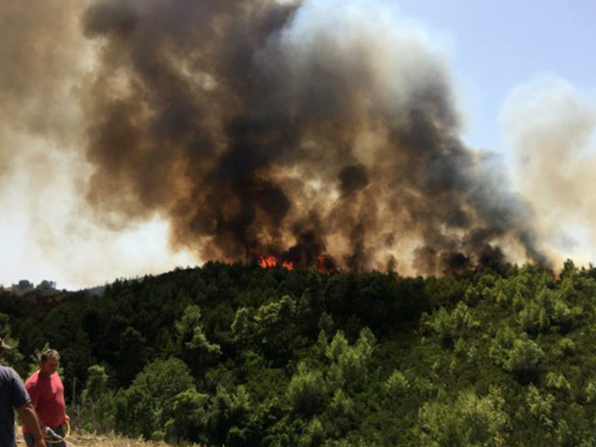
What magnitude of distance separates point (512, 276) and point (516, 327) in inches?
582

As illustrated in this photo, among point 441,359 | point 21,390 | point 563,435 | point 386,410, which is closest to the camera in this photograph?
point 21,390

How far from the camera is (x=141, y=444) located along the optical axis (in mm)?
19353

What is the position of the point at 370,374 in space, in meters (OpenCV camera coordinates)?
(6.72, 13.98, 57.54)

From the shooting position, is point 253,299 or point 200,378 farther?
point 253,299

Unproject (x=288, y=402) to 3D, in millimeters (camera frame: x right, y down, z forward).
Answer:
(-744, 14942, 51834)

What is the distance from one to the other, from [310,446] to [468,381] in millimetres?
16251

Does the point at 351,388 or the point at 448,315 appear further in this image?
the point at 448,315

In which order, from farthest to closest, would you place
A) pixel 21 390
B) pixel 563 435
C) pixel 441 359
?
pixel 441 359 → pixel 563 435 → pixel 21 390

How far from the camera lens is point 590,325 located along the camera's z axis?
199 feet

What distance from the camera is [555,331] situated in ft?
198

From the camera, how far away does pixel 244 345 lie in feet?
215

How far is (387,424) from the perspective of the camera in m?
47.3

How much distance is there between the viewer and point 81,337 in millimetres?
67774

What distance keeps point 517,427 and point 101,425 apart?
29.2m

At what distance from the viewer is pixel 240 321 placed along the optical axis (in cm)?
6678

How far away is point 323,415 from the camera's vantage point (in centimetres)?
4942

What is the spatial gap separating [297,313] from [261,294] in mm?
6936

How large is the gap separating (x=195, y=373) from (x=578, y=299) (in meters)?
41.0

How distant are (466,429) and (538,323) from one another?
84.9 ft

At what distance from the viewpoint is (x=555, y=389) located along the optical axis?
5019cm

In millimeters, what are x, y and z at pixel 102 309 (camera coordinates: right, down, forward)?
(-22950, 10192, 73641)

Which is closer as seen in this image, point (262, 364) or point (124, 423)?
point (124, 423)
